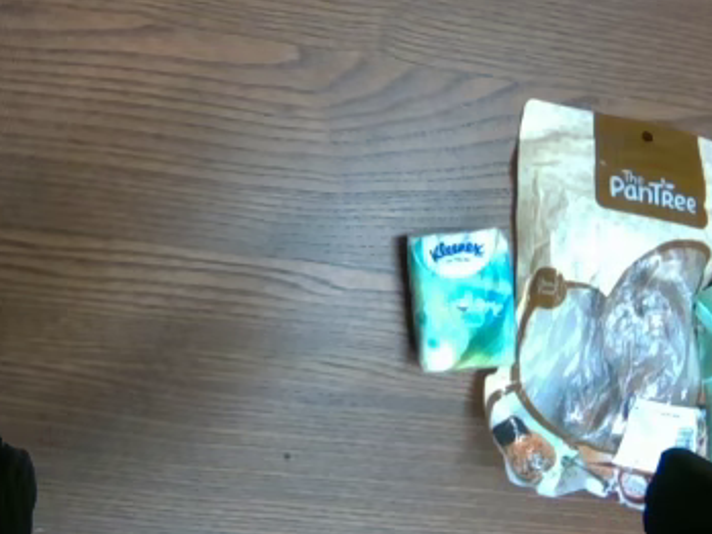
**Depth of pixel (285,500) from the viewer?**
~37.9cm.

**How far are pixel (625,193) and pixel (48,518) from each other?**
~36.7cm.

**Compare the depth of pixel (48,518) and pixel (580,494). Which is farther?**
Pixel (580,494).

